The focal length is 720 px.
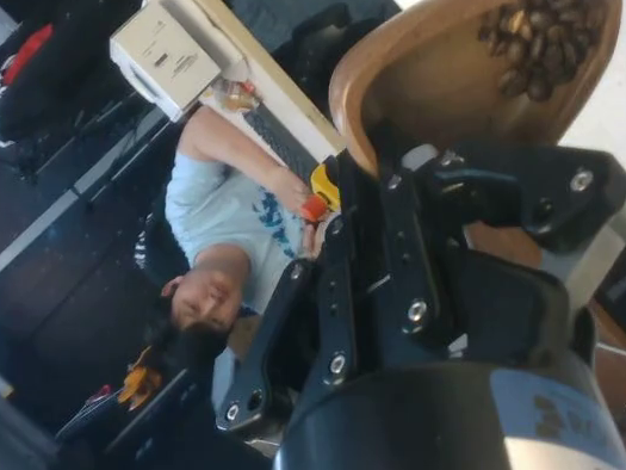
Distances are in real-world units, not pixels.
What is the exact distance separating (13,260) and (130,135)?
0.91 metres

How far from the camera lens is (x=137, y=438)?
3.89 meters

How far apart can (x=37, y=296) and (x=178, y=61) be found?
122.38 inches

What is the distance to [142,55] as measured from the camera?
1.08 metres

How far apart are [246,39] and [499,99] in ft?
3.08

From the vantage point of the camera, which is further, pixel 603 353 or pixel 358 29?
pixel 358 29

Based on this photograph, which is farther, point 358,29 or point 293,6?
point 293,6

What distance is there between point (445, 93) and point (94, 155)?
3742mm

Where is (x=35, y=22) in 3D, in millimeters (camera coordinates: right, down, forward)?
(-818, -625, 2155)

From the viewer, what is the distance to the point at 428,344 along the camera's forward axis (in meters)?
0.14

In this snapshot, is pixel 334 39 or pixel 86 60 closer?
pixel 334 39

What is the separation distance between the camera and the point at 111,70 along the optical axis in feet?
7.34

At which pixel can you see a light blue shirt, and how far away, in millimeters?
(222, 209), 1748 millimeters

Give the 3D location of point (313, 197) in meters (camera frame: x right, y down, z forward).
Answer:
(0.000, -0.062, 1.197)

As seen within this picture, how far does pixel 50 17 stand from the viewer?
2118 mm

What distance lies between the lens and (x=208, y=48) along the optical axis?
1.13 metres

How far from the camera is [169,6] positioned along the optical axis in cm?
111.3

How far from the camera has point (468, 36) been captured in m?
0.21
